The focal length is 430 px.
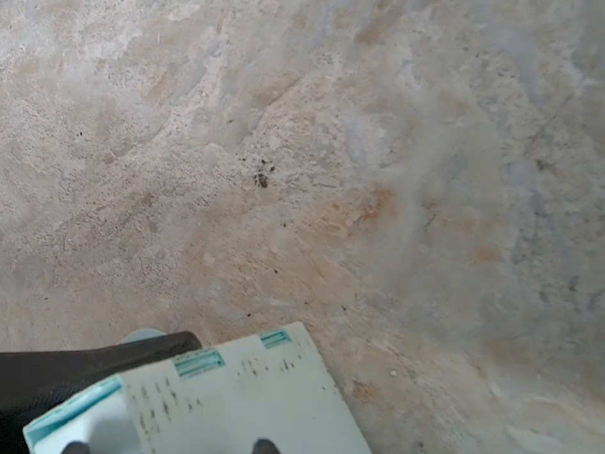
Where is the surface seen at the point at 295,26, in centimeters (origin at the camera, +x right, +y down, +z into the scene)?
(-0.4, -7.6, 18.3)

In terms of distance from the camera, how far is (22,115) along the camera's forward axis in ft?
0.776

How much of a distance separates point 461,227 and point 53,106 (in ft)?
0.710

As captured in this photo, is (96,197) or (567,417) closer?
(567,417)

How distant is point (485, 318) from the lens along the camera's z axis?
16.2 centimetres

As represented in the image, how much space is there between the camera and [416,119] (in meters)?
0.169

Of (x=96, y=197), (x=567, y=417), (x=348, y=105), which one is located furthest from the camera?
(x=96, y=197)

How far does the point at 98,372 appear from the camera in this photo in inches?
4.62

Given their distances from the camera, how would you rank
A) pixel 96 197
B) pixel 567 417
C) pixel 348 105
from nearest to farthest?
pixel 567 417
pixel 348 105
pixel 96 197

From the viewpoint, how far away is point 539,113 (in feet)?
0.524

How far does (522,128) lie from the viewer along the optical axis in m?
0.161

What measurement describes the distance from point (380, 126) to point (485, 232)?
0.047 m

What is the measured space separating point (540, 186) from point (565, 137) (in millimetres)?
14

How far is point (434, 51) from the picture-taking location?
0.551 ft

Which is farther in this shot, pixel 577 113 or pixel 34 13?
pixel 34 13

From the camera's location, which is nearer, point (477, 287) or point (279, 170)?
point (477, 287)

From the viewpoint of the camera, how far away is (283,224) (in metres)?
0.182

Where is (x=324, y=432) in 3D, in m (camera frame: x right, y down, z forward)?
(0.005, 0.060, 0.144)

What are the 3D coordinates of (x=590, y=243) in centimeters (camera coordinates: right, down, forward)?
(7.7, 0.4, 15.6)

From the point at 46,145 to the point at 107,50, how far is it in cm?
6.7

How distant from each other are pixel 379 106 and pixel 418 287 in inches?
2.41

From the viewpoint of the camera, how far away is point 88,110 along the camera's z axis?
21.8 centimetres

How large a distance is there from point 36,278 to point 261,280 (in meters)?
0.148
